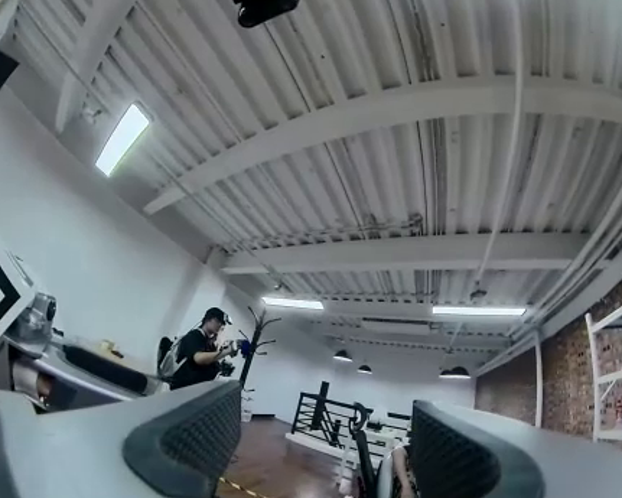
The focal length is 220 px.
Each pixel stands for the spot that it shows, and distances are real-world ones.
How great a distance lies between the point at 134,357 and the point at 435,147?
4353 mm

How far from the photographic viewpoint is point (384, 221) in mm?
2325

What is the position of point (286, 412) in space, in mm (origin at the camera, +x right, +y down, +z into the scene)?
(-709, 4243, 4728)

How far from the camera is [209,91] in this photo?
157.5 centimetres

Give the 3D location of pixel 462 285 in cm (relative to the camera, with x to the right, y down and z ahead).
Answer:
(227.0, 48.5, 279.4)

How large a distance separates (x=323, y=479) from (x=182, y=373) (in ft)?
7.150

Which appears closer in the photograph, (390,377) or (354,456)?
(354,456)

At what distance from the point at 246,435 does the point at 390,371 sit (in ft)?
10.718

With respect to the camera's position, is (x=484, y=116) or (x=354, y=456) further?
(x=354, y=456)

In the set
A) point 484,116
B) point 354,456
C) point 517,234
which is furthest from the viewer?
point 354,456

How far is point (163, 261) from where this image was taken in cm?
306.0

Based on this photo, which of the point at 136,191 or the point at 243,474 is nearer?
the point at 243,474

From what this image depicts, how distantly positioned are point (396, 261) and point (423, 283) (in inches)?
48.59

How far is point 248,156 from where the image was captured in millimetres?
1733

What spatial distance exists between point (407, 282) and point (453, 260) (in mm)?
1287

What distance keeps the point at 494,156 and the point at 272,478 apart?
12.421 feet

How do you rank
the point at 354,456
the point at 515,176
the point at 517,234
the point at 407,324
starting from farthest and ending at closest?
1. the point at 407,324
2. the point at 354,456
3. the point at 517,234
4. the point at 515,176

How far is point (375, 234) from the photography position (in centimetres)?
253.5

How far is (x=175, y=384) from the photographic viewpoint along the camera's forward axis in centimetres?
149.7

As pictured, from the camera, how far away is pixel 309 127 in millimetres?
1473

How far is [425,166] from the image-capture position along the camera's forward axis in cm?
166.6

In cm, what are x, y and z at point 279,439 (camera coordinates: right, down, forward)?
(-63.9, 342.3, 303.9)

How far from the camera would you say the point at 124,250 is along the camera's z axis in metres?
2.548
